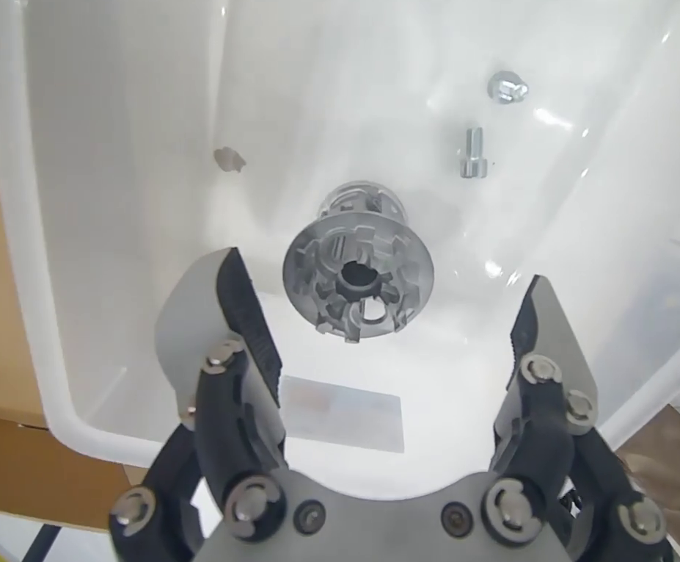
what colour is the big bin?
it's white.
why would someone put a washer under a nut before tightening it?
it spreads the clamping load and protects the surface underneath.
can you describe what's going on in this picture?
a two-fingered gripper is reaching over a glossy bin with a round, flanged part sitting near the middle. a couple of small fasteners lie off to the upper right, and there's a small brownish piece on the left. a flat, pale rectangle sits between the gripper's fingers.
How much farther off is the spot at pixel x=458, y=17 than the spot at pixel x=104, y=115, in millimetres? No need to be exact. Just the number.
21
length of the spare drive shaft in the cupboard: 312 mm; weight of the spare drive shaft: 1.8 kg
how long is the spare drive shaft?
312 mm
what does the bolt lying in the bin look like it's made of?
shiny metal, maybe steel
